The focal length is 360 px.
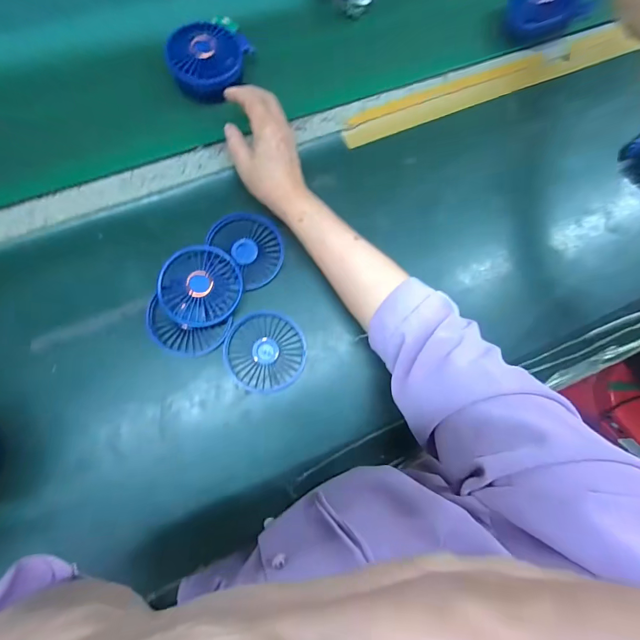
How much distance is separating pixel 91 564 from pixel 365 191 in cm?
57.5

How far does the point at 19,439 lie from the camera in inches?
15.41

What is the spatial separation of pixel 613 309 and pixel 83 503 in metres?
0.697

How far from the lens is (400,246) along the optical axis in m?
0.453

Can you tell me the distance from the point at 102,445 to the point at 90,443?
0.016 metres

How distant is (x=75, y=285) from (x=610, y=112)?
704mm

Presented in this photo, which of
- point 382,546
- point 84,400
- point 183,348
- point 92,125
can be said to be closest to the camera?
point 382,546

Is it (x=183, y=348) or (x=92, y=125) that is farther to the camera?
(x=92, y=125)

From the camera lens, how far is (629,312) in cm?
45.7

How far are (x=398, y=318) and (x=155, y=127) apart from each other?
0.886 metres

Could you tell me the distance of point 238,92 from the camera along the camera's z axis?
1.288 ft

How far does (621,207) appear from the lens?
0.471 metres

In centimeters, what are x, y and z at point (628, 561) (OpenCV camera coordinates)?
(13.0, 10.2, 15.3)

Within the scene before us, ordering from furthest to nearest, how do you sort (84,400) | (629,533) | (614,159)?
(614,159), (84,400), (629,533)

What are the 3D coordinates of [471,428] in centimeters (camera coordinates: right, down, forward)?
(10.6, 7.6, 25.4)

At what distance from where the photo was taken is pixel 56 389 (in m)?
0.418

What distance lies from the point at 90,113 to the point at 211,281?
75.5 cm

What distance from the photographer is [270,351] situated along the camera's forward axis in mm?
401

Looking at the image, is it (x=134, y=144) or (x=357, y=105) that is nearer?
(x=357, y=105)

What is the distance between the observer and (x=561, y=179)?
49.1cm

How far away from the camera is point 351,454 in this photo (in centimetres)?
40.5

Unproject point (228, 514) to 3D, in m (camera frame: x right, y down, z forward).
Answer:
(-0.093, 0.196, 0.366)

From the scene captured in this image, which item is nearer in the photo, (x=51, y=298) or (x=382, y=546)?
(x=382, y=546)
